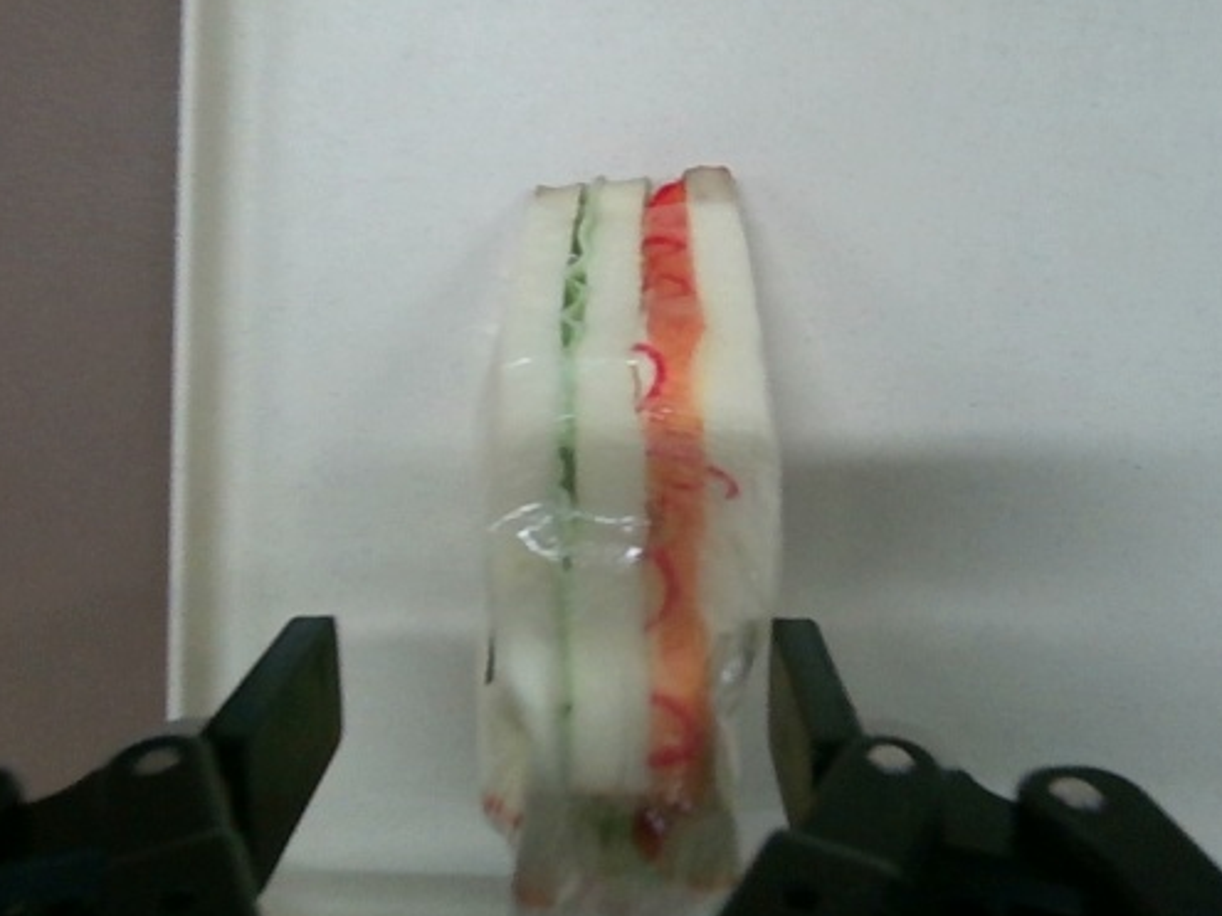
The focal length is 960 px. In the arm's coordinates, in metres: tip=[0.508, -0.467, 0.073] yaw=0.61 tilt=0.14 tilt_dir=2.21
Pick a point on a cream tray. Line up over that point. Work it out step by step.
Cream tray: at (1070, 186)
Going straight down, the gripper lands at: (560, 650)
Error right in the image ≈ 0.117 m
Error up in the image ≈ 0.088 m
Image right, in the arm's axes = (cos(yaw), sin(yaw)) = (cos(0.61), sin(0.61)) = (0.820, 0.573)
Image up, in the arm's axes = (-sin(yaw), cos(yaw)) = (-0.573, 0.820)
Move = error right · image right + error up · image up = 0.117 · (0.820, 0.573) + 0.088 · (-0.573, 0.820) = (0.046, 0.139) m
New position = tip + move = (0.508, -0.467) + (0.046, 0.139) = (0.554, -0.328) m
Length of the move = √(0.046² + 0.139²) = 0.146 m
Lined up before moving (within 0.02 m)? 0.146 ≥ 0.02, so no
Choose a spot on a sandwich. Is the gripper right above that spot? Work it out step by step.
Sandwich: at (618, 482)
Going straight down, the gripper lands at: (560, 650)
Error right in the image ≈ 0.010 m
Error up in the image ≈ 0.028 m
Image right, in the arm's axes = (cos(yaw), sin(yaw)) = (cos(0.61), sin(0.61)) = (0.820, 0.573)
Image up, in the arm's axes = (-sin(yaw), cos(yaw)) = (-0.573, 0.820)
Move = error right · image right + error up · image up = 0.010 · (0.820, 0.573) + 0.028 · (-0.573, 0.820) = (-0.008, 0.029) m
New position = tip + move = (0.508, -0.467) + (-0.008, 0.029) = (0.500, -0.438) m
Length of the move = √((-0.008)² + 0.029²) = 0.030 m
Lined up (within 0.02 m)? 0.030 ≥ 0.02, so no
